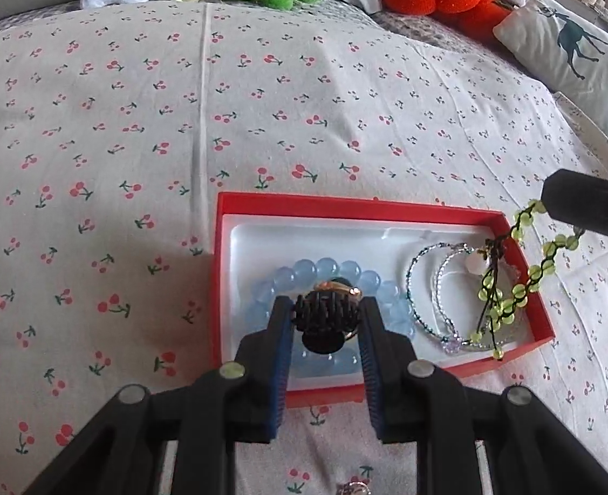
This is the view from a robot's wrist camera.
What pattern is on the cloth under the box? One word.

Cherries

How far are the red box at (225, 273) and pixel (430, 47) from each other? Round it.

48 centimeters

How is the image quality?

The image is evenly lit but slightly soft and grainy.

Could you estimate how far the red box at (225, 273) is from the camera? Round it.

Roughly 14 centimeters.

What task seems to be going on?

Sorting small accessories

